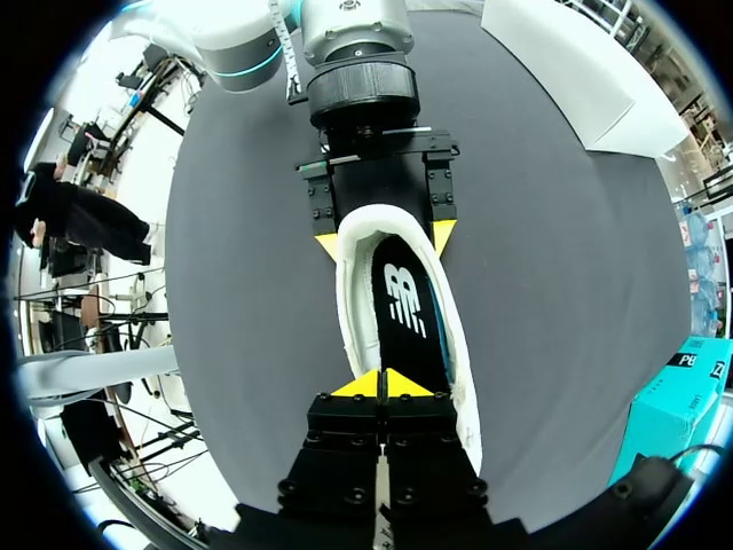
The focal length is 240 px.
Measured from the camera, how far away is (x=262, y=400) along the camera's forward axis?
0.781 ft

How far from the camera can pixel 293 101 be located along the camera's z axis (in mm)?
155

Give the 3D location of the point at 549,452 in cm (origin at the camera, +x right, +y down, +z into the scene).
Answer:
(21.5, 22.1, 19.7)

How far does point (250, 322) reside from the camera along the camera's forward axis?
246 millimetres

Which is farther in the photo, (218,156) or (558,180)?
(218,156)

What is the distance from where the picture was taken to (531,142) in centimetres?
22.9

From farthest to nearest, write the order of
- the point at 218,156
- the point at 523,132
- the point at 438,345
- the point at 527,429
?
the point at 218,156
the point at 523,132
the point at 527,429
the point at 438,345

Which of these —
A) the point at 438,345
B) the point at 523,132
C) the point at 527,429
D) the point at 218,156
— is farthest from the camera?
the point at 218,156

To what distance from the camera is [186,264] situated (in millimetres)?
265

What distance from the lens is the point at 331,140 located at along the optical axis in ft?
0.564

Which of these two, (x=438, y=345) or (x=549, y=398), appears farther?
(x=549, y=398)

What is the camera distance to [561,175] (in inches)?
8.72

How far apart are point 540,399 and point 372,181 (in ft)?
1.011

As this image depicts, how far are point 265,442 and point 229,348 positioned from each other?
0.434ft

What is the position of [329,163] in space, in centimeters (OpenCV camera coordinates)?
(-4.5, -9.9, 18.0)

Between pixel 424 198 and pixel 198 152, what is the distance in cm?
40.1

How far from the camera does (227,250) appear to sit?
25.7 cm

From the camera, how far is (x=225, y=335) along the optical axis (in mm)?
249

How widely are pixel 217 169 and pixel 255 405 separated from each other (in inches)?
13.42

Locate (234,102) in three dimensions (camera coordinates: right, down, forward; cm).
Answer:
(-28.0, -33.7, 28.9)

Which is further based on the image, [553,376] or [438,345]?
[553,376]

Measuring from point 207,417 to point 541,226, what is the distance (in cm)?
51.2

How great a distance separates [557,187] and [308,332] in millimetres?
336
